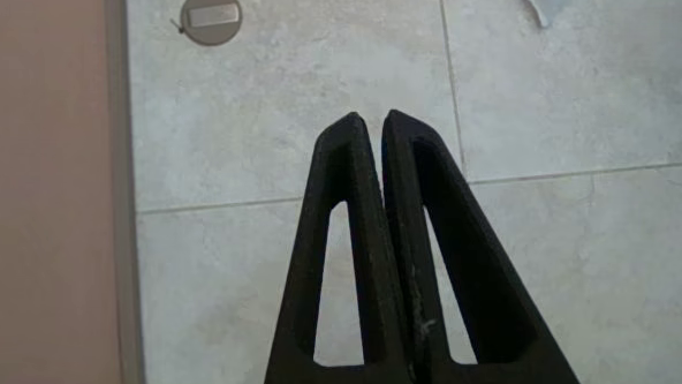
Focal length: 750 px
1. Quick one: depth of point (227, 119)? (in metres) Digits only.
0.678
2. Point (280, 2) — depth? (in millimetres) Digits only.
704
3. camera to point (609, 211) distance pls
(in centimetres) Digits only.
68.6
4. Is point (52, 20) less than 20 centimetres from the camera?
No
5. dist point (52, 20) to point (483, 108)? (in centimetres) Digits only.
38.4
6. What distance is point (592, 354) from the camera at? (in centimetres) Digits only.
66.5
